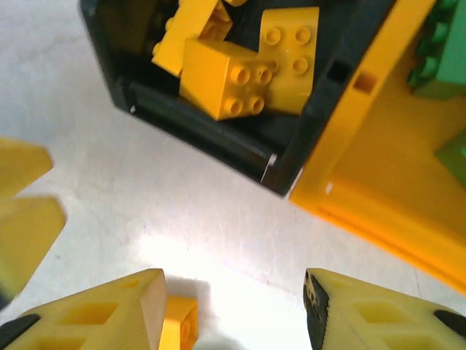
<question>By how much, and which way, is the yellow-orange lego at 288,29 off to the side of the gripper?</question>
<answer>right by 1.2 in</answer>
<question>Along the line the hand is pointing, how far ahead of the fingertips does the yellow bin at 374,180 lie?</question>
<answer>3.3 in</answer>
<question>Is the yellow bin leftward or rightward of the gripper?</question>
<answer>right</answer>
<question>The yellow-orange lego at 288,29 - up or down from the gripper's centerline in the wrist image?</question>
<answer>up</answer>
<question>Would a 5 in advance of the TCP along its approach vector fall short of the yellow-orange lego at 288,29?</question>
<answer>no</answer>
